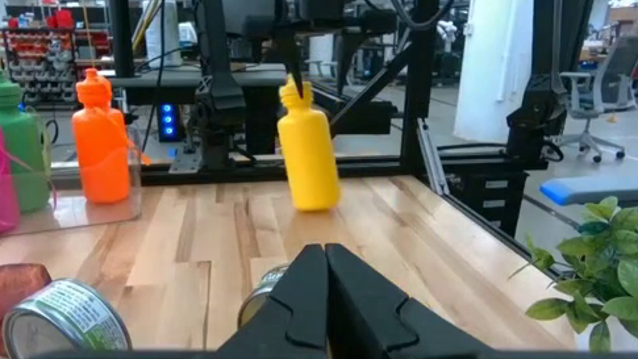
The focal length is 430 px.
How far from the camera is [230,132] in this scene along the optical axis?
28.90 inches

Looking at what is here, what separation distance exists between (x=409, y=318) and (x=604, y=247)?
0.280 meters

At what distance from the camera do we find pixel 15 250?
48.3 centimetres

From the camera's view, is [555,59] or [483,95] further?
[483,95]

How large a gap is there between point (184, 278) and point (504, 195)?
2.181ft

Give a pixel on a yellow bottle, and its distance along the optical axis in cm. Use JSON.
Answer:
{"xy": [309, 149], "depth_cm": 59.8}

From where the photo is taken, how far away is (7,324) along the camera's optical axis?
0.262 metres

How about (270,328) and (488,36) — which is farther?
(488,36)

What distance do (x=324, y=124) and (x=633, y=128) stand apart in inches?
193.07

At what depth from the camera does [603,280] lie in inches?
11.50

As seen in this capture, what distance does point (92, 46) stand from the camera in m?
3.587

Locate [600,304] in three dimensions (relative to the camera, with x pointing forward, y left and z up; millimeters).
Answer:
(303, -192, -86)

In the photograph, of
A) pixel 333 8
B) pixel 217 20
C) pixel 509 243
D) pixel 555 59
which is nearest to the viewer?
pixel 333 8

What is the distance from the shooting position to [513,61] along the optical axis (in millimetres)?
3381

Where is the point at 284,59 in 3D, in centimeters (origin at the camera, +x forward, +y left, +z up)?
(52.6, 4.3, 14.7)

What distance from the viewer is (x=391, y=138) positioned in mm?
990

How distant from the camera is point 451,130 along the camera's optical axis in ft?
12.782
